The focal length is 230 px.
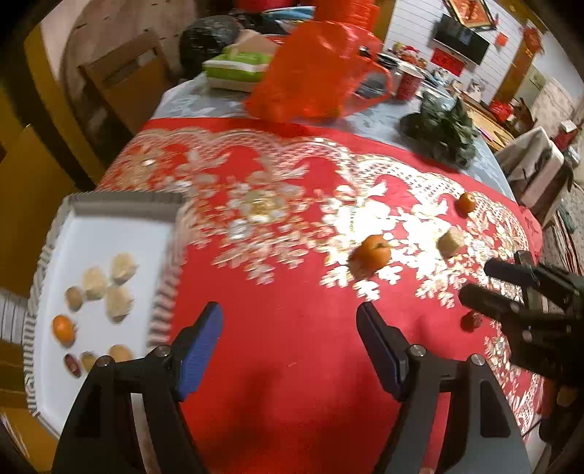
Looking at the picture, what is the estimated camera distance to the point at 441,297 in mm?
212

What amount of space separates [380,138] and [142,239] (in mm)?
392

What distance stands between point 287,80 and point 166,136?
0.211 metres

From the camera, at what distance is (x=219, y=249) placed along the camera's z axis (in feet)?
0.722

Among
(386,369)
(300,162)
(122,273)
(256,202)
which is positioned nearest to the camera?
(386,369)

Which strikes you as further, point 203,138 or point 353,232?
point 203,138

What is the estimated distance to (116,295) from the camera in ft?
0.549

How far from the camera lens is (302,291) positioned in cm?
20.8

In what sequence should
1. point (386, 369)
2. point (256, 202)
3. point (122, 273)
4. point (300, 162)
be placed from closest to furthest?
point (386, 369), point (122, 273), point (256, 202), point (300, 162)

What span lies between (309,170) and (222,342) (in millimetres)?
223

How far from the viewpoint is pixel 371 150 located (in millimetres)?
307

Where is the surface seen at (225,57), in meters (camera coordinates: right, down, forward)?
(-0.132, -0.380, 0.321)

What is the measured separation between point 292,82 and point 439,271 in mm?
321

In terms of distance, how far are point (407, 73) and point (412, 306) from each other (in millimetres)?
500

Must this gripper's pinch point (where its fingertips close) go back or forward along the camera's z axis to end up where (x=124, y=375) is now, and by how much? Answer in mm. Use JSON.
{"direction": "back", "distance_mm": 73}

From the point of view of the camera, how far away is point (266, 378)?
0.559 feet

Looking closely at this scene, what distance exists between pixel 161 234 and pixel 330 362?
0.218 metres

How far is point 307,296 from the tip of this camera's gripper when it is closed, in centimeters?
7.8

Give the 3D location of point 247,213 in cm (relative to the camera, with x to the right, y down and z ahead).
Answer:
(-4.7, -3.5, 24.0)

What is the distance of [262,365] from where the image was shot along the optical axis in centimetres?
17.5

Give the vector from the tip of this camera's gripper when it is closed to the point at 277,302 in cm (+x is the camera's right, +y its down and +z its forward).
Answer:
(-1.2, 1.8, 7.1)

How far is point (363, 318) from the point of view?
10.6 centimetres

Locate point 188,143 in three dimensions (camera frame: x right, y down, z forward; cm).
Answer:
(-15.3, -15.3, 28.8)

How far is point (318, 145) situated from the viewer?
0.298 meters

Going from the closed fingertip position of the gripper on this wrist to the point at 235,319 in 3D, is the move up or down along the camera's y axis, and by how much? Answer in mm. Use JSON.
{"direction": "down", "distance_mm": 33}

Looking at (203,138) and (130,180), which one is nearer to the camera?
(130,180)
